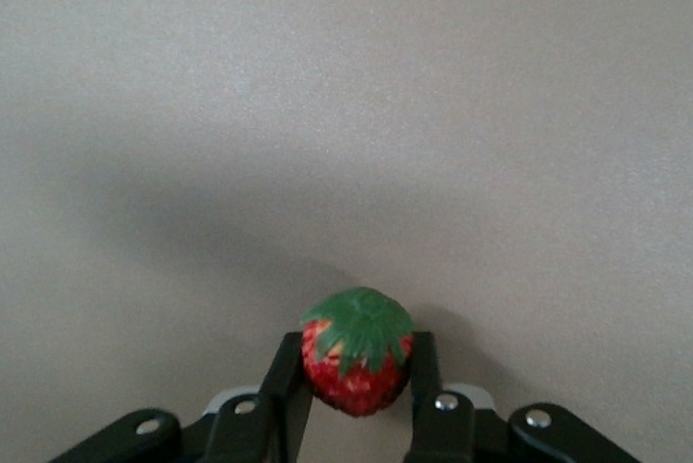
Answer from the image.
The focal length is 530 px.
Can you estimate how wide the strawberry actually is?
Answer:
The strawberry is roughly 2.8 cm across.
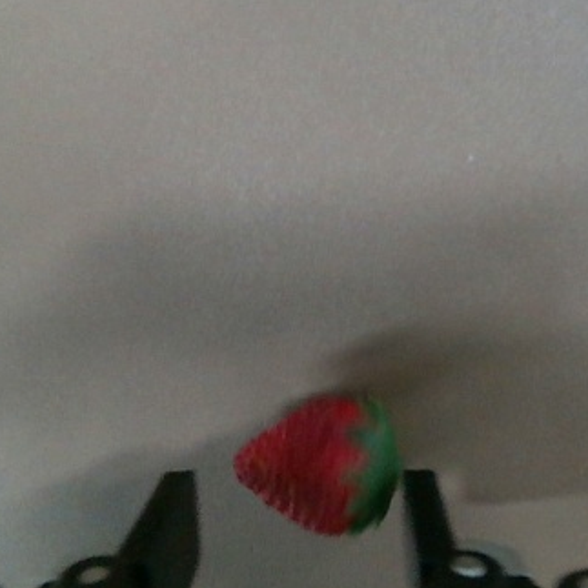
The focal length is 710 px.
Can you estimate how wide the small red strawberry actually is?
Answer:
The small red strawberry is roughly 3.1 cm across.
